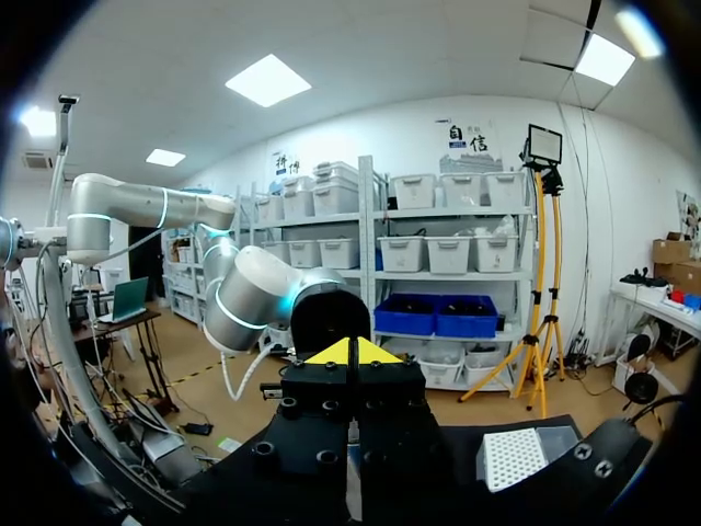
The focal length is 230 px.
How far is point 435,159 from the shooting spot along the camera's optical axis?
1889mm

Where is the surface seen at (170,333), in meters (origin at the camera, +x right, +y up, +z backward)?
(-2.630, -1.108, -2.364)

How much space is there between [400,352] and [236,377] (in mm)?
1465

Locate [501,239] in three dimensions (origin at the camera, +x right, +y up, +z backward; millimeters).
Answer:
(874, 98, -1188)

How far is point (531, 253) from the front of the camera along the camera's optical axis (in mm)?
1466

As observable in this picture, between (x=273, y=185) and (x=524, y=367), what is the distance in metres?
3.06

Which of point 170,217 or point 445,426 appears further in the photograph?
point 170,217

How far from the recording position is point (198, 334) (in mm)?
2516

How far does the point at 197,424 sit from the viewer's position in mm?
957

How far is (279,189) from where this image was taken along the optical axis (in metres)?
2.58

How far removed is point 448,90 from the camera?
1.68m

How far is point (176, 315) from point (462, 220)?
4.62 m

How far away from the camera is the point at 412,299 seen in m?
1.93

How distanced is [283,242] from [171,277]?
2811 millimetres

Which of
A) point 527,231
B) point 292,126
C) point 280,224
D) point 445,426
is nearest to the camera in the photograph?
point 445,426

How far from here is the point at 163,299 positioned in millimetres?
3462

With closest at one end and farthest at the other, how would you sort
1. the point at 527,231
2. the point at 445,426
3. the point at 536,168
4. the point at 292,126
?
the point at 445,426
the point at 536,168
the point at 527,231
the point at 292,126

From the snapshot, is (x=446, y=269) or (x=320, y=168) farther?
(x=320, y=168)

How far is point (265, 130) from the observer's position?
97.71 inches

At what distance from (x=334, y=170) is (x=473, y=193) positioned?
102.8cm

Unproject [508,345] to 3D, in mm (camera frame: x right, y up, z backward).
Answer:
(1312, -769, -1549)

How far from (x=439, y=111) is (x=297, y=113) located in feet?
5.00

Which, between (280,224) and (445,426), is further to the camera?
(280,224)
